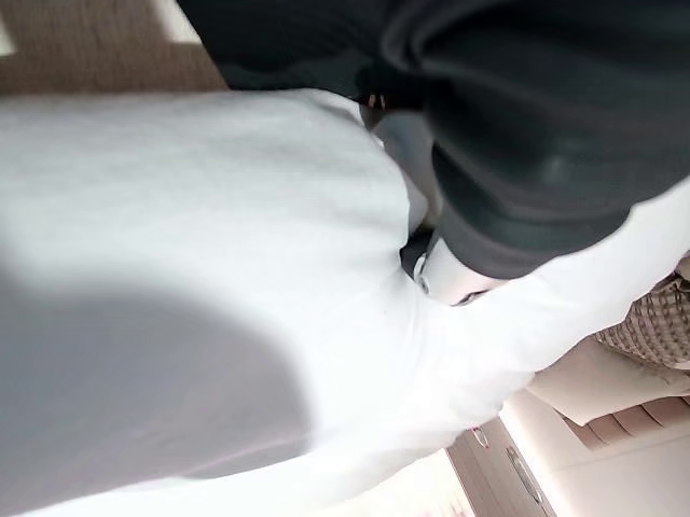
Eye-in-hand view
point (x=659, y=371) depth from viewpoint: 0.86m
